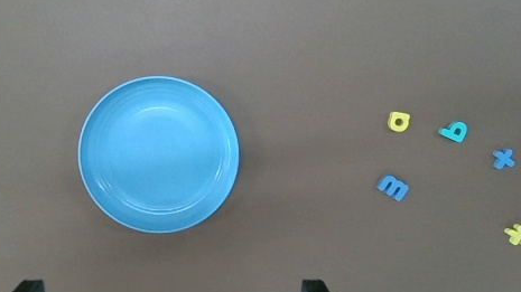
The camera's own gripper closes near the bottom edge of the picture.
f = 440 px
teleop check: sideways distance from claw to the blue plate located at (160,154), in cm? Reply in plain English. Should be 4.3 cm to the left.
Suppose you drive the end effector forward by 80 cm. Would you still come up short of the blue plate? no
